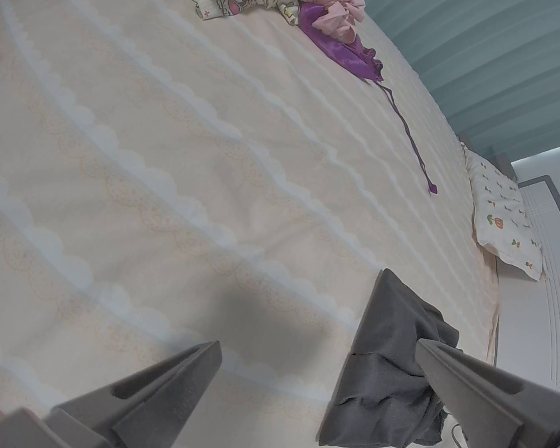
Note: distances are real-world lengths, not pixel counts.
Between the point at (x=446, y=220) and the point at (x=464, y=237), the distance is 0.158 m.
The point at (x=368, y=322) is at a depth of 0.197 m.
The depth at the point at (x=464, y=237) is 0.476 m.
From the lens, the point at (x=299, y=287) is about 0.176 m away.
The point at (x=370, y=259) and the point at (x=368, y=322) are 0.072 m apart.
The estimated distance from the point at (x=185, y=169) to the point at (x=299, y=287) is 0.130 m.
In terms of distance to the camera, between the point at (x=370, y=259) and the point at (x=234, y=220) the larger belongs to the point at (x=370, y=259).
